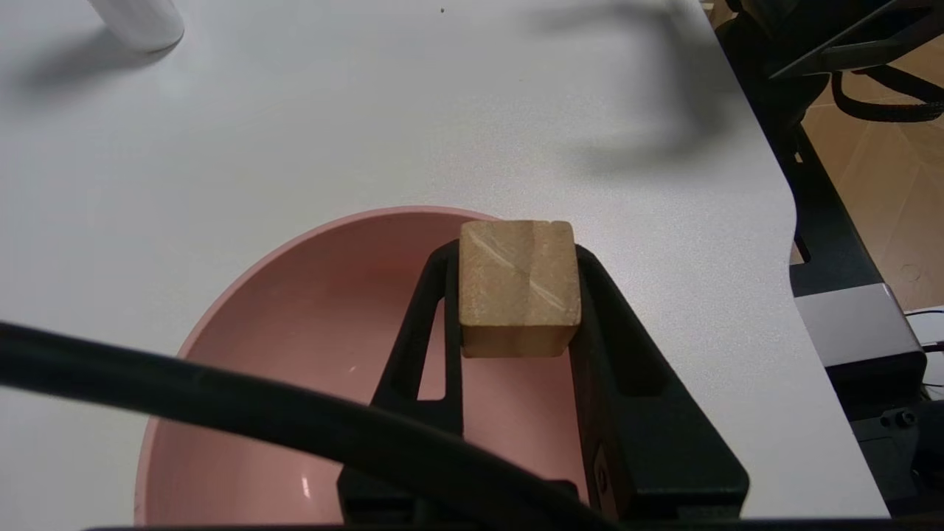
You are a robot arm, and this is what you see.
Q: To slide the bowl at pixel 299,325 away from the centre of the photo, which side of it should you push on, left or right?
A: Right
Q: Suppose the bowl at pixel 299,325 gets flicked horizontally so it crosses the whole picture before leaving. Does it go right or left?
A: Right
